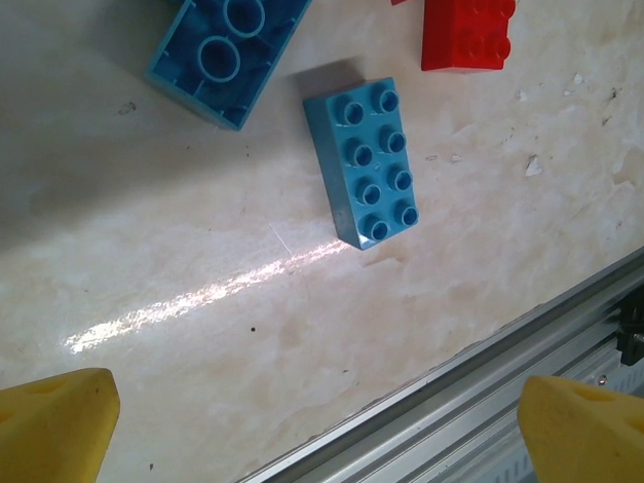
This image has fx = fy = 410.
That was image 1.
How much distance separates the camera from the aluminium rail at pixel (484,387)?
27.9cm
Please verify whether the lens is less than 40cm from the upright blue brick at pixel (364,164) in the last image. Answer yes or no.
yes
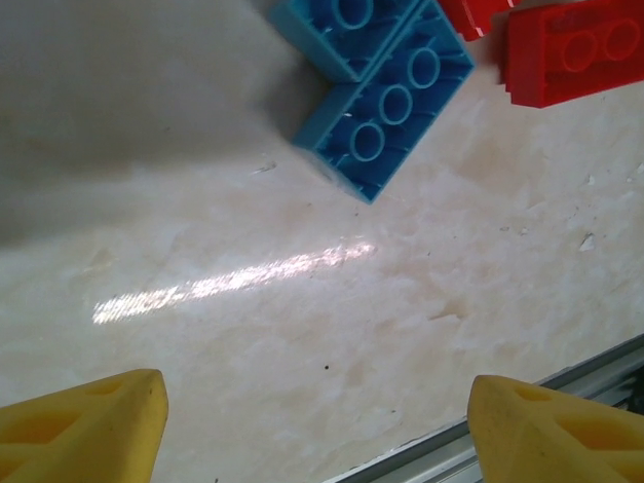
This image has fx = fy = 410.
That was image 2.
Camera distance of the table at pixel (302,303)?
17.5cm
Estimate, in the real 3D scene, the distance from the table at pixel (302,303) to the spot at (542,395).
10.9cm
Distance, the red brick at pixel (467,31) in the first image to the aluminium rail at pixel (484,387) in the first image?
22.5cm
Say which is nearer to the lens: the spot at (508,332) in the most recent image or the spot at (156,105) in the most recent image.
the spot at (156,105) in the most recent image
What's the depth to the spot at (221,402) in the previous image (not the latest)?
18.0cm
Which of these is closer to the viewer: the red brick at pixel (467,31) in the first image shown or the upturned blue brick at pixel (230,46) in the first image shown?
the upturned blue brick
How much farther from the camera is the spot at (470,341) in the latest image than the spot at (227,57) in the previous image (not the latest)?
11.0cm
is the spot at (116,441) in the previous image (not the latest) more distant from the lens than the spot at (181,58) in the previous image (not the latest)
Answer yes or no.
yes
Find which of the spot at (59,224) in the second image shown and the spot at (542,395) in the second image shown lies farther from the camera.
the spot at (59,224) in the second image shown
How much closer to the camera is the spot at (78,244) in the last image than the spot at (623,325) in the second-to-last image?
21.7cm
